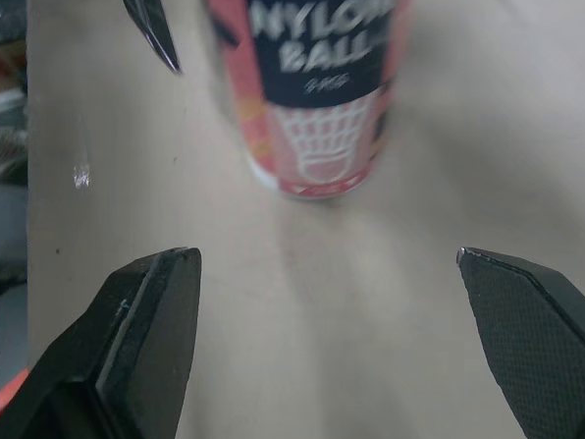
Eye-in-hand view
From the camera's viewpoint, the closer of the surface at (504, 360) and the surface at (41, 71) is the surface at (504, 360).
From the camera's viewpoint, the closer of the surface at (383, 407) and the surface at (502, 4) is the surface at (383, 407).
From the camera's viewpoint, the closer of the surface at (213, 8) and the surface at (33, 289) is the surface at (213, 8).
From the viewpoint of this photo, the surface at (95, 113) is 7.3 inches away.
Taking depth into account, the surface at (213, 8) and the surface at (502, 4) are 7.1 inches apart.
